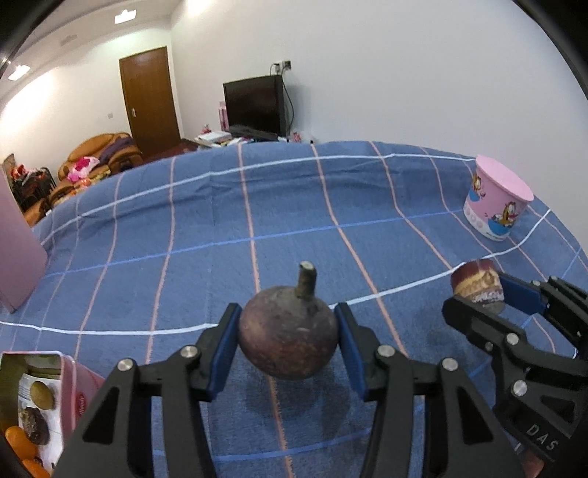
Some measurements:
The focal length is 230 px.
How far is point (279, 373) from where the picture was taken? 8.9 cm
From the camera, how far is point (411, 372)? 6.2 cm
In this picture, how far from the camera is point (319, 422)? 10.0 cm
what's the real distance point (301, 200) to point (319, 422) 21.2 cm
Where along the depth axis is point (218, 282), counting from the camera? 17.9 cm
